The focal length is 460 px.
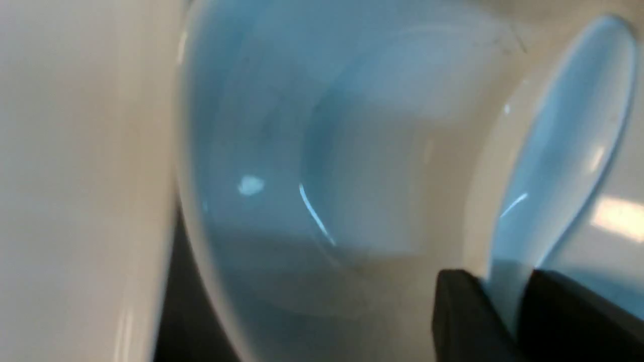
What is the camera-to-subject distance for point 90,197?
122mm

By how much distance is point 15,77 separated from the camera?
11.2 cm

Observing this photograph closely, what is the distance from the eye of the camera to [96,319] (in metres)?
0.129

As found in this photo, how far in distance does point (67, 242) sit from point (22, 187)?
0.71 inches

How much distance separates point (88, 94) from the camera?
4.61 inches

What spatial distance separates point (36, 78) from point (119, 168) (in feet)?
0.095

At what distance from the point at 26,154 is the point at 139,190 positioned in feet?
0.093

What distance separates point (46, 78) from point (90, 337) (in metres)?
0.072

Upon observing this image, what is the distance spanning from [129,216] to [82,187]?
0.014 m

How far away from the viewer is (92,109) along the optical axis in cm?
11.8

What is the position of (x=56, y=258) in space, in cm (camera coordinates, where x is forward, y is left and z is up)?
(12.4, 7.4, -1.9)

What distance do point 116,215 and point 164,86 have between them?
0.123ft

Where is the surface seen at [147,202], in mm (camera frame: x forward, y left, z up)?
(126, 50, -4)

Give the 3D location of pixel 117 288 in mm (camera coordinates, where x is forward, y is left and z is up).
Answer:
(129, 60, -28)

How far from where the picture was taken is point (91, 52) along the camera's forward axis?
116 millimetres

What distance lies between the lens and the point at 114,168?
0.122m

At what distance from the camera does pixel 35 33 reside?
0.111m

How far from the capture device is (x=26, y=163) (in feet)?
0.387
